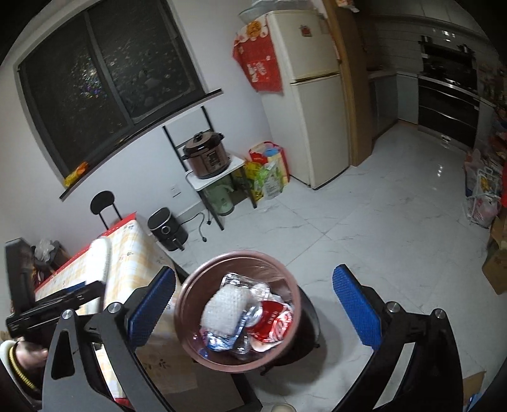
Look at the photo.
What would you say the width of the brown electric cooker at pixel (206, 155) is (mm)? Roughly 270 mm
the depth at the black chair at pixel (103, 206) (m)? Roughly 1.037 m
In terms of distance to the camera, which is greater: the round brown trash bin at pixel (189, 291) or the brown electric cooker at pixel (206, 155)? The brown electric cooker
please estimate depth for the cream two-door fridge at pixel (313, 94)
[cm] Roughly 106.6 cm
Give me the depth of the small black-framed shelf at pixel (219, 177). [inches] Roughly 50.3 in
